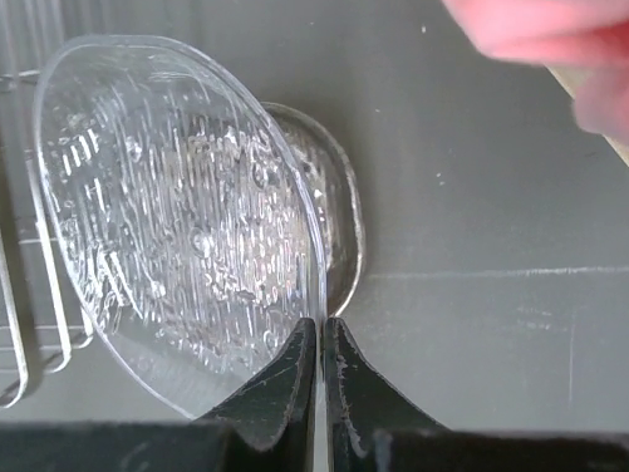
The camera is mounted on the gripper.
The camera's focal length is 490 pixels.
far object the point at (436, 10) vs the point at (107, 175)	The point at (436, 10).
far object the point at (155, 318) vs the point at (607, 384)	The point at (607, 384).
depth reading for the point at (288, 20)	31 cm.
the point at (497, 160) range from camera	28 cm.
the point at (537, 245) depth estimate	28 cm.
